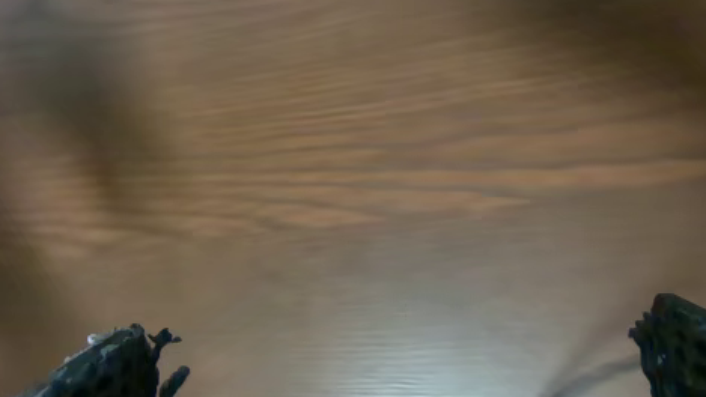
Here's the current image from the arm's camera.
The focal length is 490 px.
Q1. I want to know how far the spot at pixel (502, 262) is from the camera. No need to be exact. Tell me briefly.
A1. The spot at pixel (502, 262) sits 0.33 m from the camera.

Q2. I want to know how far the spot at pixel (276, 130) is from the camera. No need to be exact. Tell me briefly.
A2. The spot at pixel (276, 130) sits 0.40 m from the camera.

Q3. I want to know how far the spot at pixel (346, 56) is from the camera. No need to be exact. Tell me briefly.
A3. The spot at pixel (346, 56) sits 0.38 m from the camera.

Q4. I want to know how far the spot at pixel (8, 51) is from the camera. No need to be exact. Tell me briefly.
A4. The spot at pixel (8, 51) sits 0.50 m from the camera.

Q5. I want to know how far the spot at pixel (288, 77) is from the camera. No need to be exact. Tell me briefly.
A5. The spot at pixel (288, 77) sits 0.40 m from the camera.

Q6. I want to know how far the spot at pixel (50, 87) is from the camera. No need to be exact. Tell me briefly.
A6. The spot at pixel (50, 87) sits 0.47 m from the camera.

